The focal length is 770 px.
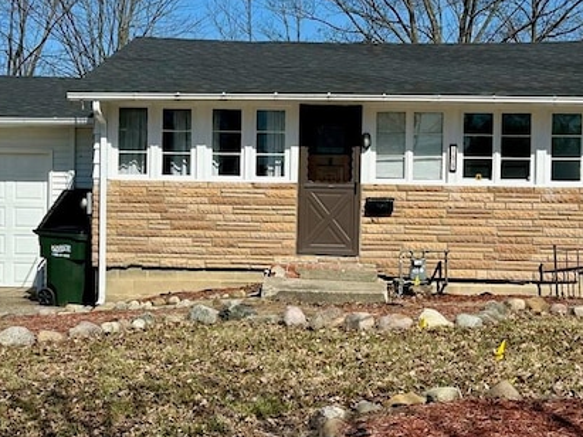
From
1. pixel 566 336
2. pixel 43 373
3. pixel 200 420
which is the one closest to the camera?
pixel 200 420

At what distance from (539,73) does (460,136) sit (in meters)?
1.84

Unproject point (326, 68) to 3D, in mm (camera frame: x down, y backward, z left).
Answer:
(-2319, -12065, -545)

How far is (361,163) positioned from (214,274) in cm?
260

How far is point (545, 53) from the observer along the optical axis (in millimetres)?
13293

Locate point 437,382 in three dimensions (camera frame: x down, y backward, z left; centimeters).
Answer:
(122, -575, -108)

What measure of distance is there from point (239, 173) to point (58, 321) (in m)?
3.70

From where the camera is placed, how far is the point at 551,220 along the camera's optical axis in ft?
35.7

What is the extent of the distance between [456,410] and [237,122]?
711 cm

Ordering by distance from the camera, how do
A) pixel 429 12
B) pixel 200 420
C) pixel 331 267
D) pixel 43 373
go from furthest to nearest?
pixel 429 12 > pixel 331 267 > pixel 43 373 > pixel 200 420

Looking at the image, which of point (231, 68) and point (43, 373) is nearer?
point (43, 373)

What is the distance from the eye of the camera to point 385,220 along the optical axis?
10.9 meters

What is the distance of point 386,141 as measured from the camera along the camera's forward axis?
11.1 meters

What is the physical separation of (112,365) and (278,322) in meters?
2.18

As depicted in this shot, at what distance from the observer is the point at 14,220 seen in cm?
1280

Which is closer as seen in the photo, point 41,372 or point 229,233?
point 41,372

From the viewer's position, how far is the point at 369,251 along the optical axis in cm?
1094

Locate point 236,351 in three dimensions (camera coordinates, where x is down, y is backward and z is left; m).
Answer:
(1.16, -6.73, 0.49)

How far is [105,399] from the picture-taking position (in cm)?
529

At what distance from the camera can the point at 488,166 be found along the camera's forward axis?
36.1 ft

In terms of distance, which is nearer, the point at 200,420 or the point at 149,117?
the point at 200,420

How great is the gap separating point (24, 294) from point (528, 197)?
7.77 meters

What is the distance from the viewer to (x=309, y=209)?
11.0m
